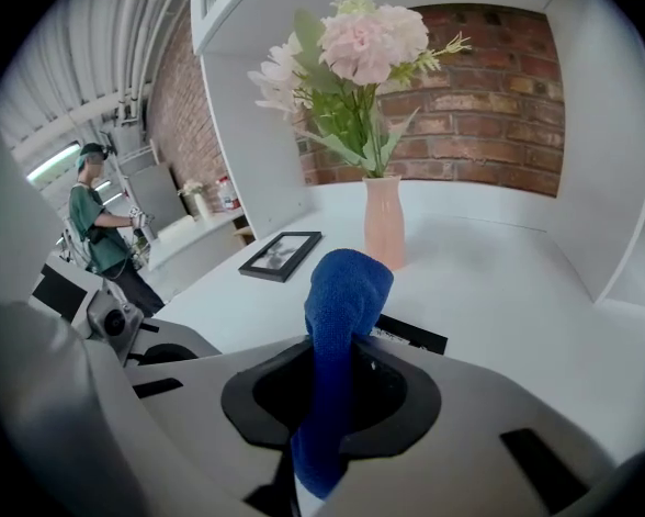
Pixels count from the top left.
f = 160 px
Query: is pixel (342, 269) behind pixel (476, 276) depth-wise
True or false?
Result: False.
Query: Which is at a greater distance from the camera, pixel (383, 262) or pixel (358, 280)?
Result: Pixel (383, 262).
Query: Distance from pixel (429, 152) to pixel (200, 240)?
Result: Approximately 102.8 cm.
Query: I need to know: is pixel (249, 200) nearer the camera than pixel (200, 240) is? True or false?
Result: True.
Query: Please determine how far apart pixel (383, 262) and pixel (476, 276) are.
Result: Approximately 13.5 cm.
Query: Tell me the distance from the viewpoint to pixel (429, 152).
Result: Approximately 32.6 cm.
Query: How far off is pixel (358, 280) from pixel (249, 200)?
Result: Approximately 38.5 cm.
